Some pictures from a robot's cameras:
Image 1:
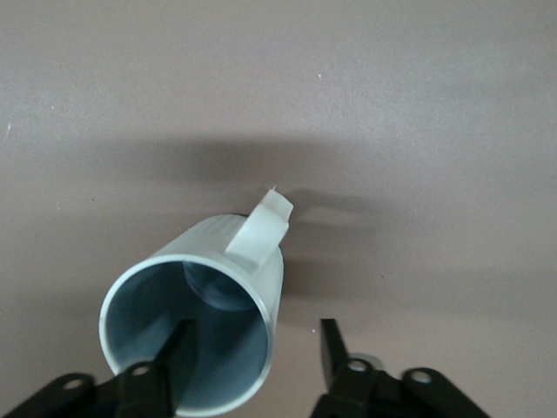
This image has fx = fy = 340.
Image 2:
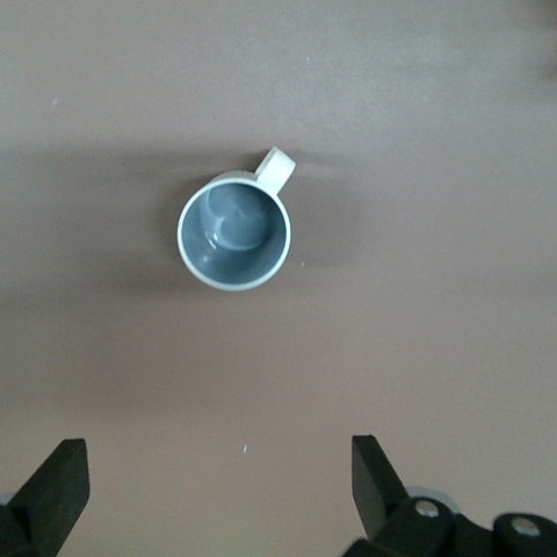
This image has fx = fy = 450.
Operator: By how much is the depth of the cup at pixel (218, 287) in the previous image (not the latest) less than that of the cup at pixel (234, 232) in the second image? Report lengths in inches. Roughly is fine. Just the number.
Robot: 7
